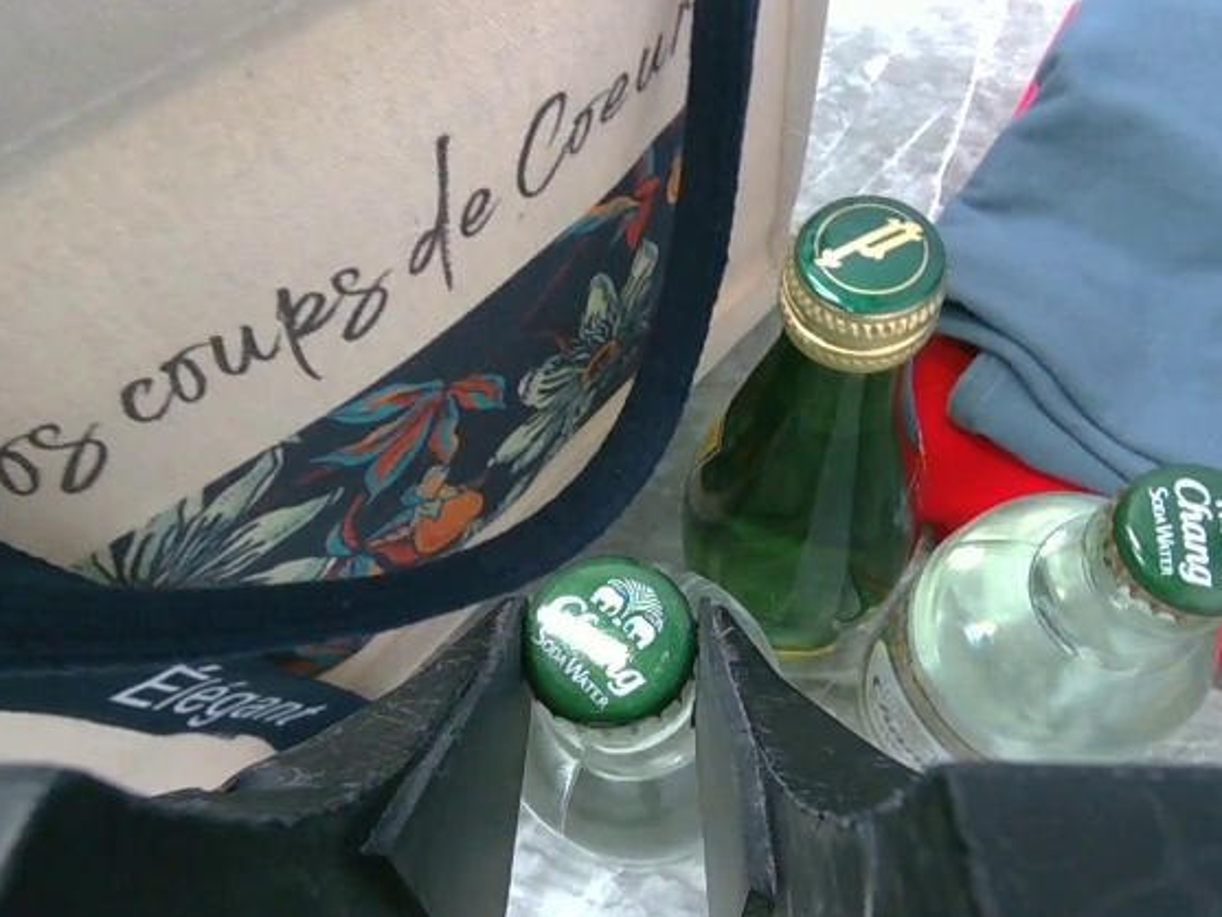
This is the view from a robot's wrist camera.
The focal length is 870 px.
(1) Suppose the bottle cap at (867, 270) is pushed on its left side, camera view. Does it slide toward the green cap at (613, 643)?
Solution: no
(2) If motion from the bottle cap at (867, 270)'s position to the green cap at (613, 643)'s position continued one more equal step, would it end up to the right or left of the green cap at (613, 643)?
Solution: left
(3) Measuring distance in pixels from the image's bottom edge, which of the green cap at (613, 643) or the green-capped bottle at (797, 501) is closer?
Solution: the green cap
